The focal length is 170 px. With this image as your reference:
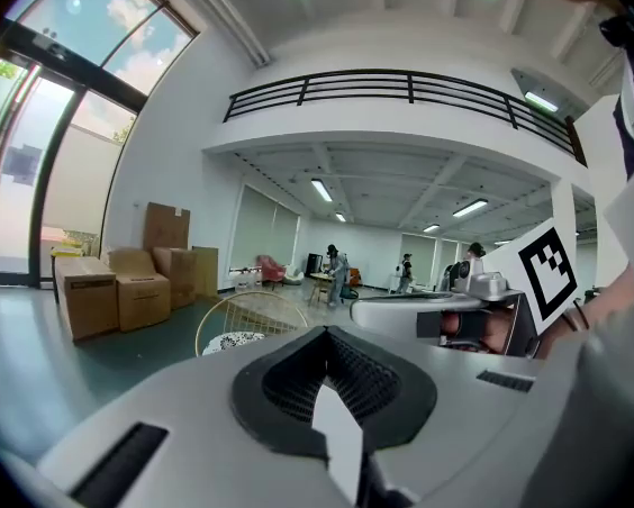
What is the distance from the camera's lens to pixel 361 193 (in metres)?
3.710

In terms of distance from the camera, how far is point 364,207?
4.558 m

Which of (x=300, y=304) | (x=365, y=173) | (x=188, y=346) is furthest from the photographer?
(x=300, y=304)

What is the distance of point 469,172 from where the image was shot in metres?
1.849

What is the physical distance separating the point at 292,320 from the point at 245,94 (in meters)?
3.997

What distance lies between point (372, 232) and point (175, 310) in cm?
543.2

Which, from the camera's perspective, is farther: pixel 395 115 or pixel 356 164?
pixel 356 164

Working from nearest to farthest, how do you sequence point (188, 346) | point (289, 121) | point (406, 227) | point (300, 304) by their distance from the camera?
point (188, 346), point (289, 121), point (300, 304), point (406, 227)

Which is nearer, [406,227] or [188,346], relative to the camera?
[188,346]

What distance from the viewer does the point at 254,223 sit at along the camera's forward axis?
383.2 cm

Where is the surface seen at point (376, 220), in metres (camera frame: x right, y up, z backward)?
(1.969, 1.101, -5.403)

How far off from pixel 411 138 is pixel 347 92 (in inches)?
43.29

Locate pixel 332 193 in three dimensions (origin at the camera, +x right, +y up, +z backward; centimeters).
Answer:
(36.3, 145.6, -393.9)

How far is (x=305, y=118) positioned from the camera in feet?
5.409

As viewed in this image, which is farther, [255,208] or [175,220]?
[255,208]

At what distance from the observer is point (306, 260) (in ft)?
20.286

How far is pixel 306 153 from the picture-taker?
2473 mm

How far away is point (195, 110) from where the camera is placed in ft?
5.852

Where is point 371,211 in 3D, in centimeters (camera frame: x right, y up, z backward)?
(160.6, 124.0, -476.2)

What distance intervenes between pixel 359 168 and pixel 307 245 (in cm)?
387.1

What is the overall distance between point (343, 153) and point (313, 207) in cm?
350.4

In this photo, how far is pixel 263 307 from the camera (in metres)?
2.952

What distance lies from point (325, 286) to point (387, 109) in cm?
379.7
